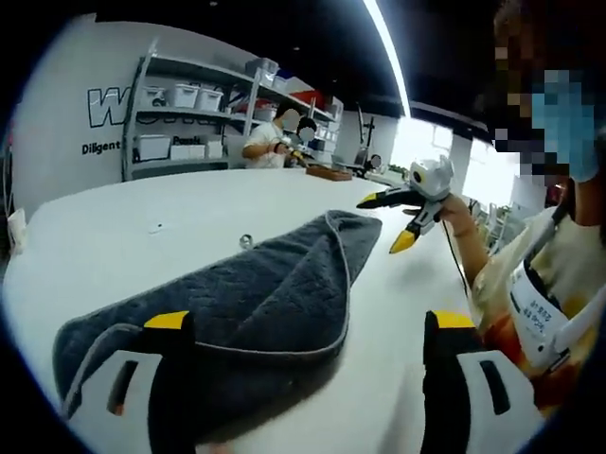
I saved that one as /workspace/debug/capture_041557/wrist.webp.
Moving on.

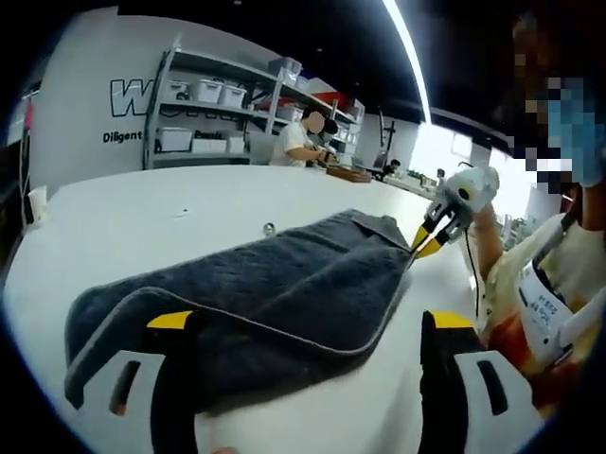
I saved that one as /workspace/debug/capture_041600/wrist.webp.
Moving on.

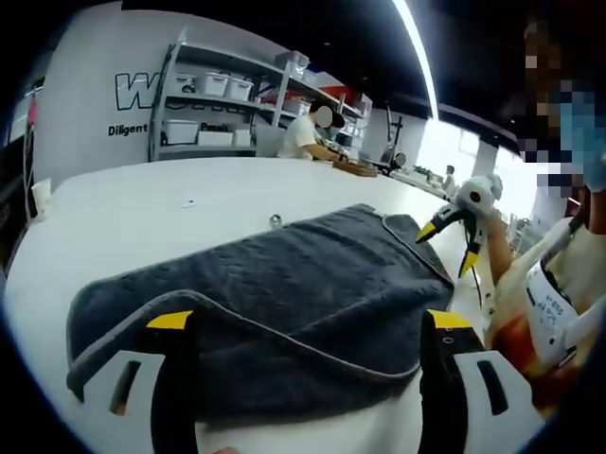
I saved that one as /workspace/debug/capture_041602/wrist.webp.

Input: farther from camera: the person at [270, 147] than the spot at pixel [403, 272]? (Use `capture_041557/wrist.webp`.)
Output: yes
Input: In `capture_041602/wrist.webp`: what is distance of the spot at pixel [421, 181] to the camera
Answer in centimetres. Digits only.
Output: 318
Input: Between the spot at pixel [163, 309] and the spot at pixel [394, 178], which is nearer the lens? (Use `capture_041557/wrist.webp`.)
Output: spot at pixel [163, 309]
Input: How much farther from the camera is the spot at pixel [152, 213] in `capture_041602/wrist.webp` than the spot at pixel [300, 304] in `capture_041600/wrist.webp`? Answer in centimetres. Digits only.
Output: 11
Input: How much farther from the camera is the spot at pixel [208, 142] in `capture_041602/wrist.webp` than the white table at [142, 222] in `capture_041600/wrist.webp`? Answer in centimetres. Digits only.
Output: 173
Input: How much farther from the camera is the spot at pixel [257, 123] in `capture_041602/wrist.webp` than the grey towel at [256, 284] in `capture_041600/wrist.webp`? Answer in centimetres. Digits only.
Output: 259
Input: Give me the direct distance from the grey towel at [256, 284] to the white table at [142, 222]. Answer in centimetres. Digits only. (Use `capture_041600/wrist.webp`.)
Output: 27
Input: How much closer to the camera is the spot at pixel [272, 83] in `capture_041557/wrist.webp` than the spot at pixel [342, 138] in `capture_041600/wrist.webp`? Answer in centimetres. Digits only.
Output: 181
